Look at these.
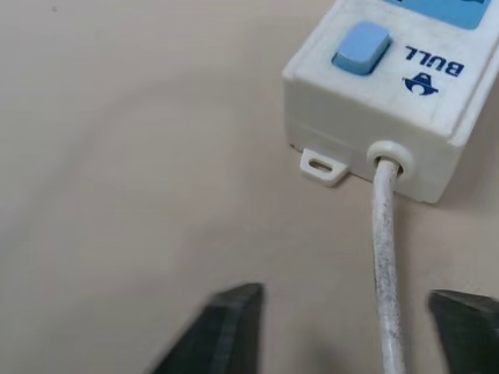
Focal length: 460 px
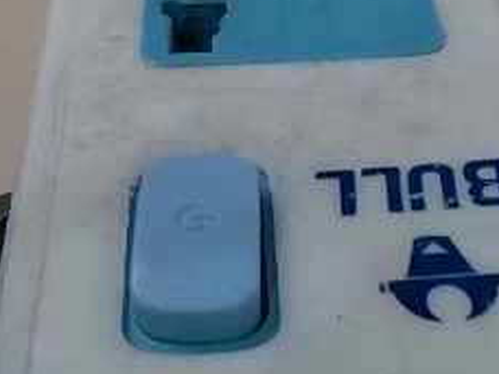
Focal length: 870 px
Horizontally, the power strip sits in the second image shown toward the right.
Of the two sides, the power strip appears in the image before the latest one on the right.
